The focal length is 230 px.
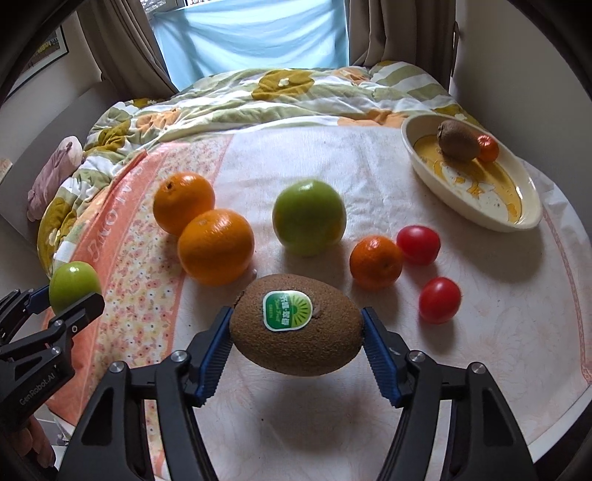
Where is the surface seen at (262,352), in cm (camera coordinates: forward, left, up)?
(8.8, 1.4, -4.1)

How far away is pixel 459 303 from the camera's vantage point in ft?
0.400

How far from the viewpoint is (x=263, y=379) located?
133mm

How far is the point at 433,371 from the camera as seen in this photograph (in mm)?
61

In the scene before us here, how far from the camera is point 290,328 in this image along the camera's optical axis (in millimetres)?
87

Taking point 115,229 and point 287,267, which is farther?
point 115,229

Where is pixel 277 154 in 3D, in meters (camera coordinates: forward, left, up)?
(0.246, 0.022, 0.114)

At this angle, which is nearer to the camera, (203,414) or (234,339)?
(234,339)

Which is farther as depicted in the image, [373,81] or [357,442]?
[373,81]

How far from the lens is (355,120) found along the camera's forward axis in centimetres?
59.1

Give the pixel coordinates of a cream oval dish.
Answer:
(525,218)

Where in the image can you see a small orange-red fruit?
(488, 147)

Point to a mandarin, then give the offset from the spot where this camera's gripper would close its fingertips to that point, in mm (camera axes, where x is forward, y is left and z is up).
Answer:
(376, 262), offset (6, -49, 31)

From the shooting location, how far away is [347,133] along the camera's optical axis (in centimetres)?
25.7

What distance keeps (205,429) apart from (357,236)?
0.189 meters

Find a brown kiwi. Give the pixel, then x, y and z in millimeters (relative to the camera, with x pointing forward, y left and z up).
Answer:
(296, 344), at (86, 0, -36)

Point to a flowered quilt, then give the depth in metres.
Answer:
(258,96), 0.711 metres

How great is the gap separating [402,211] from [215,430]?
233 mm

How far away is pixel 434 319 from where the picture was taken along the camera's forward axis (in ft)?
0.412

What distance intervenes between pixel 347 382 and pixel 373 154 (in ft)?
0.748

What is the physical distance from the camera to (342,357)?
0.089 meters

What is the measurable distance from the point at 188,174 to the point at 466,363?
27.6 centimetres
